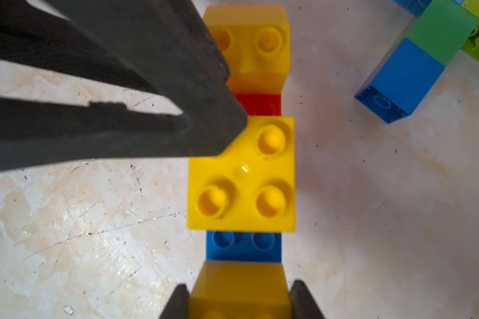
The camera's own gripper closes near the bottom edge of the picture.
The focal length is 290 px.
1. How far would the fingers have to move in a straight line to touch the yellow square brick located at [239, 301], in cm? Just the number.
0.9
